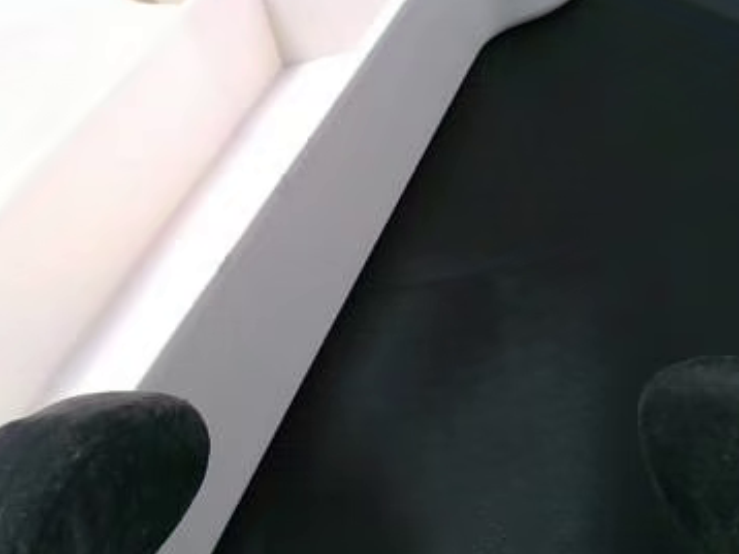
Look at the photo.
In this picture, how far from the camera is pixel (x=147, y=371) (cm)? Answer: 12.8
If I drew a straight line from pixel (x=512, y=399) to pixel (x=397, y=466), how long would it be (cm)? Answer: 2.8
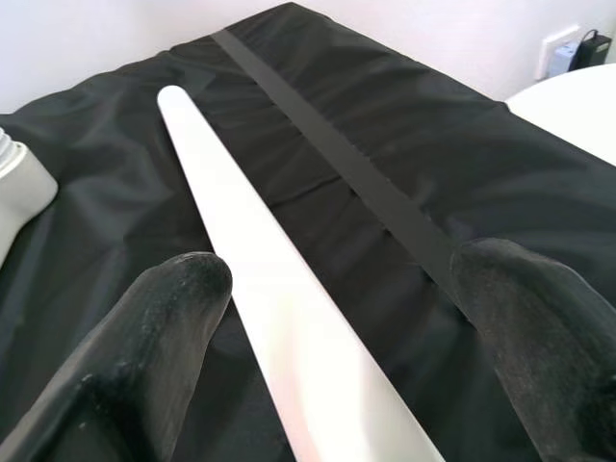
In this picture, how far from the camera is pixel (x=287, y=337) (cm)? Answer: 13.9
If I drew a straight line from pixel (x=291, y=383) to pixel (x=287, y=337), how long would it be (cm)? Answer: 1.6
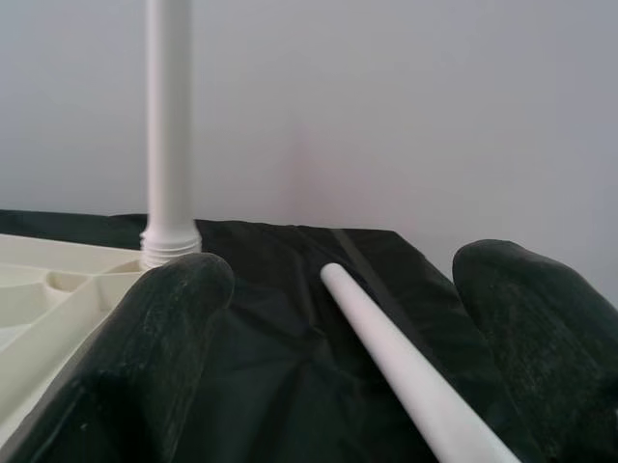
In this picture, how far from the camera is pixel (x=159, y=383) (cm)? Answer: 6.2
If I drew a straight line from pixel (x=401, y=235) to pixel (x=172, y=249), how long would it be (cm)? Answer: 41.9
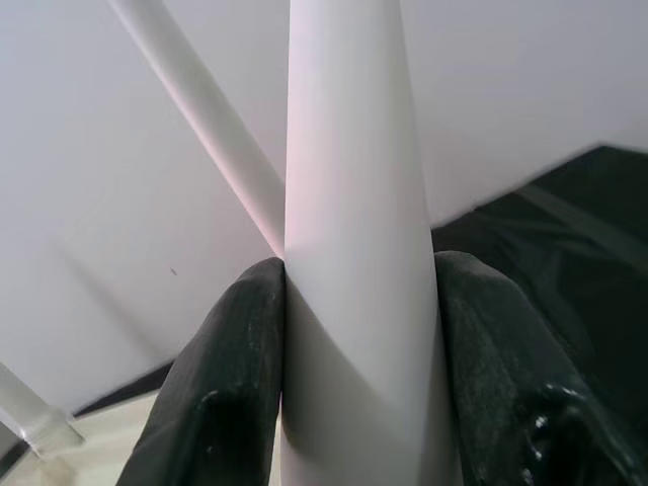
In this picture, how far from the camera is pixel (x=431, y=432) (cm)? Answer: 7.0
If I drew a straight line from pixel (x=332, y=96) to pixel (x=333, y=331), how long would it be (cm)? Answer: 5.0
